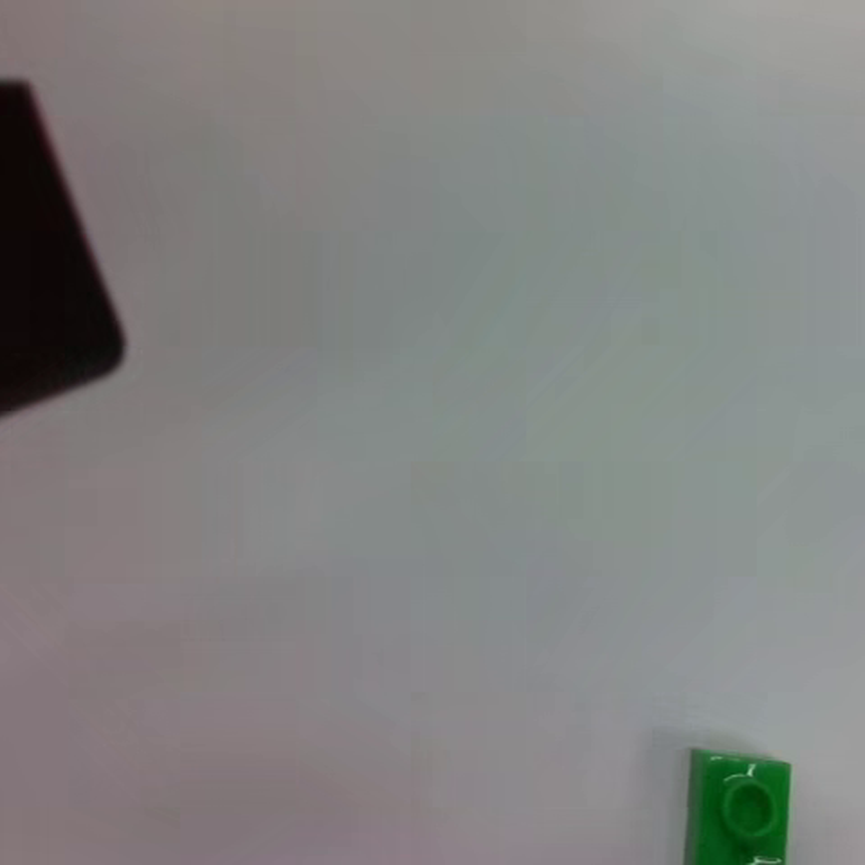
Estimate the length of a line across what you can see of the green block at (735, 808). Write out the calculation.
Physical span ~ 1.7 cm
Opposite edges: (686, 806), (787, 812)
Apparent span = sqrt((787 - 686)**2 + (812 - 806)**2) = 101 px
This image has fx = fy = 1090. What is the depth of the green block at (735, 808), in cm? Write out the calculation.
Depth = focal length * physical span / apparent span = 1090 * 1.7 / 101 = 18.3 cm
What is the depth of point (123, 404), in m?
0.203
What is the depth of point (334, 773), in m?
0.192
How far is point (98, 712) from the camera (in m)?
0.192
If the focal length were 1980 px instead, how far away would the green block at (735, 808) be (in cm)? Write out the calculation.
Depth = focal length * physical span / apparent span = 1980 * 1.7 / 101 = 33.3 cm
